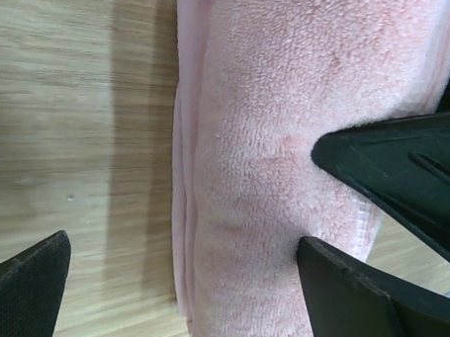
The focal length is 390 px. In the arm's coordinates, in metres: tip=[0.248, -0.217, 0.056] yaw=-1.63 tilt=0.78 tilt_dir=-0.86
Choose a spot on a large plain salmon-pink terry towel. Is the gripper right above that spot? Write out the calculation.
Large plain salmon-pink terry towel: pixel (301, 47)
Spot straight below the gripper: (130, 205)
Offset right in the picture ≈ 0.036 m
Offset up in the picture ≈ 0.070 m
Picture right, in the arm's axes = (cos(yaw), sin(yaw)) = (cos(-1.63), sin(-1.63)) = (-0.059, -0.998)
Picture up, in the arm's axes = (-sin(yaw), cos(yaw)) = (0.998, -0.059)
Move = offset right · picture right + offset up · picture up = 0.036 · (-0.059, -0.998) + 0.070 · (0.998, -0.059) = (0.068, -0.040) m
New position = tip + move = (0.248, -0.217) + (0.068, -0.040) = (0.316, -0.257) m
Distance to move = √(0.068² + (-0.040)²) = 0.079 m
Lined up (within 0.02 m)? 0.079 ≥ 0.02, so no
